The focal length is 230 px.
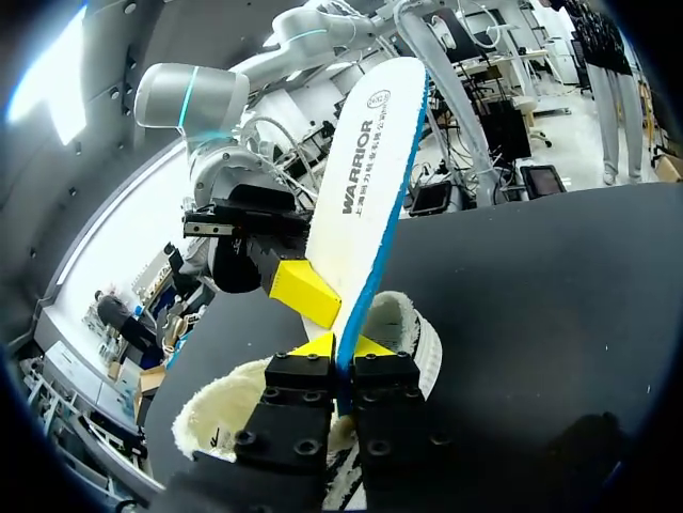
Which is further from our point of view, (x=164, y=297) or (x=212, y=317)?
(x=164, y=297)

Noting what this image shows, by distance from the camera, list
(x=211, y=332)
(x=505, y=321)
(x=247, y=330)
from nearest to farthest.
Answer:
1. (x=505, y=321)
2. (x=247, y=330)
3. (x=211, y=332)

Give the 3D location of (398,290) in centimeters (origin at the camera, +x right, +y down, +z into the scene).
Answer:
(5.8, 4.1, 23.0)

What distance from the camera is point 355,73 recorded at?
492.0 centimetres

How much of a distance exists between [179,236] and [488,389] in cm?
481.8

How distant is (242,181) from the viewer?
17.4cm

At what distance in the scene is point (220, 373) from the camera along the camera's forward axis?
288 millimetres

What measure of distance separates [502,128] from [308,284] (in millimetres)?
1407

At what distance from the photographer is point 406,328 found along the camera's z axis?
126 millimetres

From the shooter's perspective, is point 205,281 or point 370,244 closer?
point 370,244

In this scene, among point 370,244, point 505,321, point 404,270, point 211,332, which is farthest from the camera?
point 211,332

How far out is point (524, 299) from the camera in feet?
0.45

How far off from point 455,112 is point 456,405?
936 mm

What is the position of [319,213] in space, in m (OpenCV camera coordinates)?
(-0.014, -0.023, 0.135)

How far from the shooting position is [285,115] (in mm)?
5074

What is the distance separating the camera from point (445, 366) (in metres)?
0.14

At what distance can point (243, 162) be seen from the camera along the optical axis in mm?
226

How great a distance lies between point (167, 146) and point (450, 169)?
4.98 meters

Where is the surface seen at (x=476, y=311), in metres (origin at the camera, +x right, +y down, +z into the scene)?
(0.112, 0.051, 0.161)

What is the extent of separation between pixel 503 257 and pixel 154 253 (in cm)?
487.8

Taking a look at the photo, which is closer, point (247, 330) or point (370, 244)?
point (370, 244)

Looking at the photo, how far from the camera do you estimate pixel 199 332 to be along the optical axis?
0.45 meters
